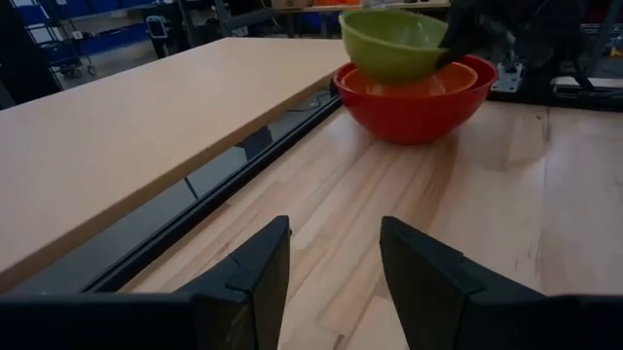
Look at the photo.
Give me the direct distance from the orange bowl at (x=419, y=87) to the spot at pixel (x=355, y=283). [inches]
around 11.9 inches
Estimate depth: the red bowl at (x=414, y=111). [inches]
around 17.9 inches
depth check: the spot at pixel (x=466, y=229) vs the orange bowl at (x=419, y=87), which is farther
the orange bowl at (x=419, y=87)
Which is the more faraway one, the spot at pixel (x=412, y=330) or the spot at pixel (x=105, y=136)?
the spot at pixel (x=105, y=136)
What's the range from the camera to the spot at pixel (x=558, y=280) (inches)?
around 11.9 inches
How far into the scene is the spot at pixel (x=355, y=283), counting from the camera (inches)?
around 12.8 inches
Say the depth of the spot at pixel (x=529, y=261). [inches]
around 12.7 inches
